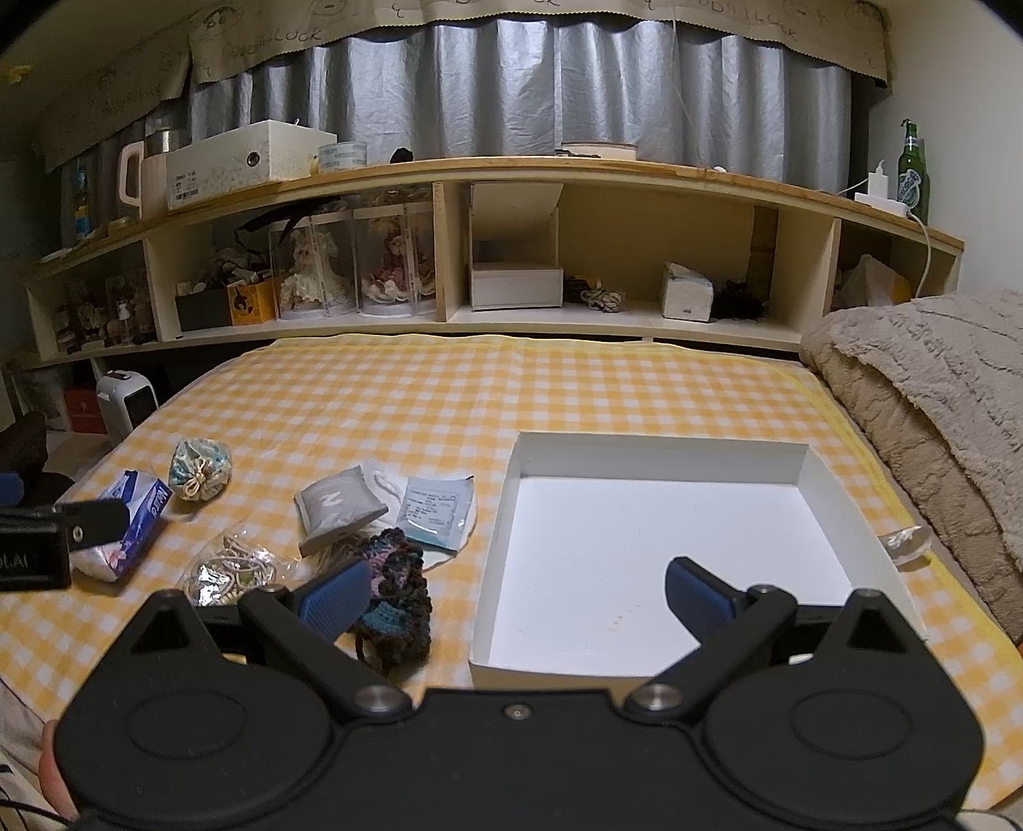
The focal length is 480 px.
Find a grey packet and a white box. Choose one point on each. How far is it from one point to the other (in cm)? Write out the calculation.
Grey packet: pixel (435, 506), depth ≈ 43.5 cm
White box: pixel (268, 151), depth ≈ 61.0 cm
Offset across the image ≈ 65.8 cm
Depth offset = 61.0 - 43.5 = 17.5 cm
Distance = √(offset across the image² + depth offset²) = √(65.8² + 17.5²) = 68.1 cm
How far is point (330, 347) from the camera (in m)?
0.766
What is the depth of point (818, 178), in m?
0.843
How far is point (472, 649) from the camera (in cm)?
25.6
